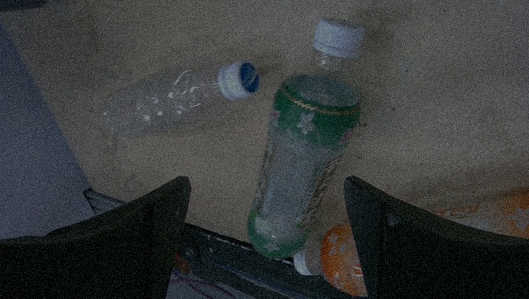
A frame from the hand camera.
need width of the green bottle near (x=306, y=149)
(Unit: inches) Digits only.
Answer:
2.3
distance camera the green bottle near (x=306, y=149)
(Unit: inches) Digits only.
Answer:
7.3
